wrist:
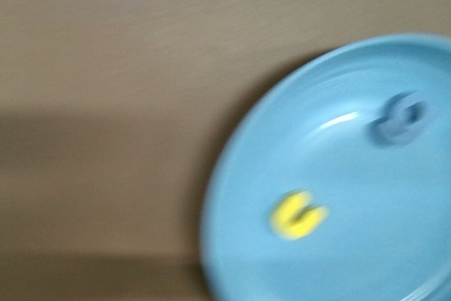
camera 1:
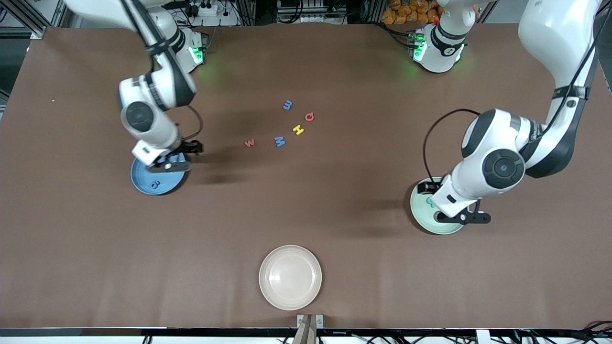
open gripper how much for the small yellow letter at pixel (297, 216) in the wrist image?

2.7cm

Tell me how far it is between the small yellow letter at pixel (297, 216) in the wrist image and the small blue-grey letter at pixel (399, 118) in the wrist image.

7.9cm

